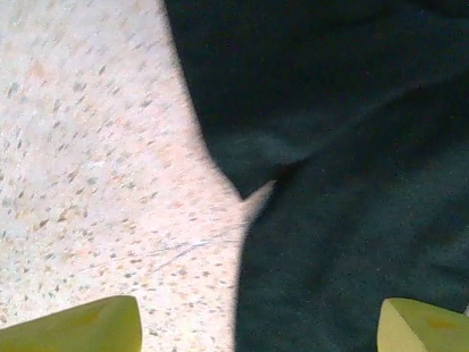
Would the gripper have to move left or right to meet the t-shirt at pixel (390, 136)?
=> right
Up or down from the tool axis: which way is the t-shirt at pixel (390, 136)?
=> down
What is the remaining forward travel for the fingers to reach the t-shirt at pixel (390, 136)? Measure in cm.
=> 15.2 cm
